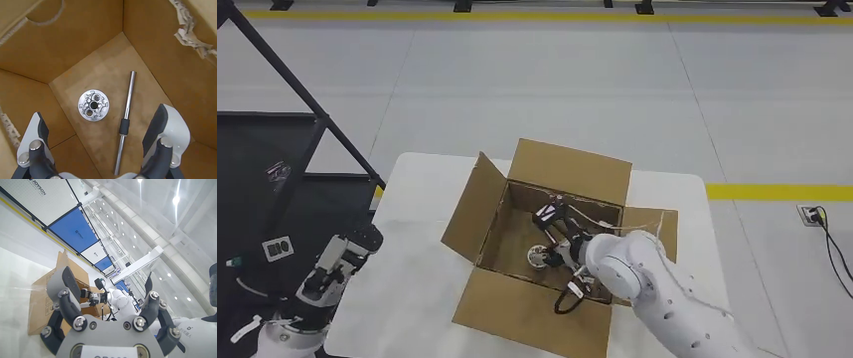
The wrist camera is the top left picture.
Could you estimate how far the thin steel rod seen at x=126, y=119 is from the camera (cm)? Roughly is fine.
25 cm

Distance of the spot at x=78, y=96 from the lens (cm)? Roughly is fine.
29 cm

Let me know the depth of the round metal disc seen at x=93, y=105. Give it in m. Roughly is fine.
0.27 m

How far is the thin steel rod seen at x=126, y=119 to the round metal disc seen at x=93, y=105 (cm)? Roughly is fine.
8 cm

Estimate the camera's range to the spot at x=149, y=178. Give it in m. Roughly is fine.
0.06 m

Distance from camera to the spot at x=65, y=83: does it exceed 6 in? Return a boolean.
true

